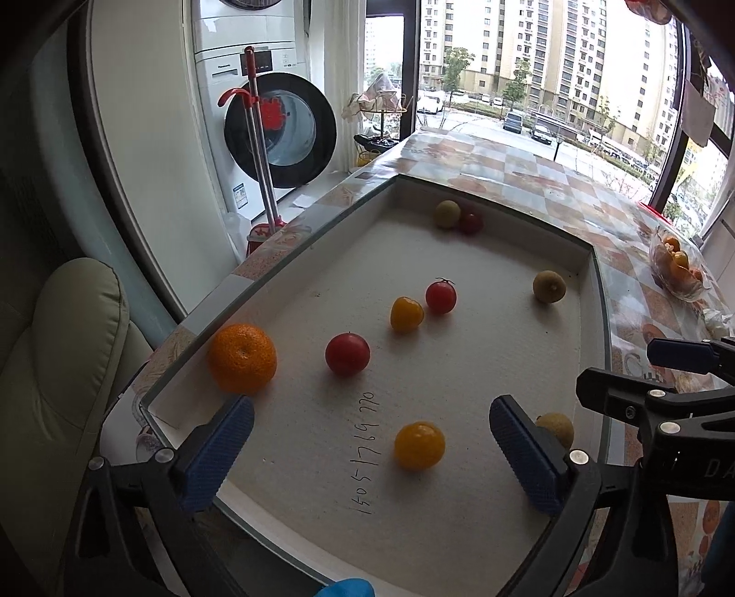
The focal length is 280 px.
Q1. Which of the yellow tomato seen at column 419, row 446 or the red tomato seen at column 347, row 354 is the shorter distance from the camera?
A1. the yellow tomato

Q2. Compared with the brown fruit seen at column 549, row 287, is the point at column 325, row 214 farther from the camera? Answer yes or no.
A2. yes

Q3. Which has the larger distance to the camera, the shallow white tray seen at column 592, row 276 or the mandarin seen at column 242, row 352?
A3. the shallow white tray

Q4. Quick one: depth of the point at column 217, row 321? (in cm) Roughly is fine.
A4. ~14 cm

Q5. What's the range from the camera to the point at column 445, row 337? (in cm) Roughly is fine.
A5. ~17 cm

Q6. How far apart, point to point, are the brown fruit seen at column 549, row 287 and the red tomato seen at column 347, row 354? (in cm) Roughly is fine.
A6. ~15 cm

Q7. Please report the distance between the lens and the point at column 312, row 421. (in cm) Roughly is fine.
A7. ~14 cm

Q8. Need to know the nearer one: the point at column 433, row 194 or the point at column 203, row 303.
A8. the point at column 203, row 303

